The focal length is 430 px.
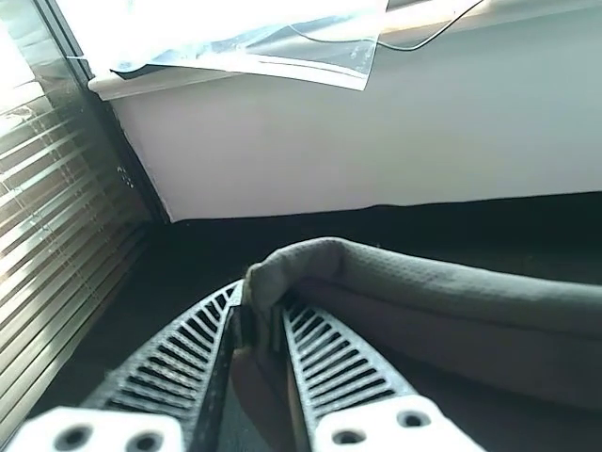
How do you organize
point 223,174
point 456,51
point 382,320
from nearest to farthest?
point 382,320
point 456,51
point 223,174

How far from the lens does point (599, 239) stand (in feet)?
1.737

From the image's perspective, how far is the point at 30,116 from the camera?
0.601 meters

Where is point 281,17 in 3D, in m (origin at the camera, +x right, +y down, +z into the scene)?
(-0.012, -0.269, 0.573)

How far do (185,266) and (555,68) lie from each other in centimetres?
59.2

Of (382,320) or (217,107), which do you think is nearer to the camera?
(382,320)

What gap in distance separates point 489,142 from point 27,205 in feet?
2.106

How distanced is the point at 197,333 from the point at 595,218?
62.1cm

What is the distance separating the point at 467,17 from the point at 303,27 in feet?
0.653

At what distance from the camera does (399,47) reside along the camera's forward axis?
0.544 m

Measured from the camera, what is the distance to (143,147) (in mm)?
760

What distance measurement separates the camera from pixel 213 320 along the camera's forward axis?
113 mm

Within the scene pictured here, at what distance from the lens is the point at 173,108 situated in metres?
0.693

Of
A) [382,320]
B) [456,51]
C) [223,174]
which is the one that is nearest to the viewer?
[382,320]

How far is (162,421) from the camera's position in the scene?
7.2cm

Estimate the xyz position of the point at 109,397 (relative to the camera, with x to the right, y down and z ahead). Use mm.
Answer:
(-34, 33, 81)

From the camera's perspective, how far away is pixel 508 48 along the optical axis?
525 mm

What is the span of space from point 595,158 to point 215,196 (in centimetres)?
58.8

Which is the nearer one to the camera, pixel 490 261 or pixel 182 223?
pixel 490 261

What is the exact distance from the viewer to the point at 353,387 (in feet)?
0.282

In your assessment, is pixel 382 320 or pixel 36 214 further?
pixel 36 214

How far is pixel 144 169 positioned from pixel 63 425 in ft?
2.519

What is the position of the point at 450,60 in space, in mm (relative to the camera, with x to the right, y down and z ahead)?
(204, -203, 550)
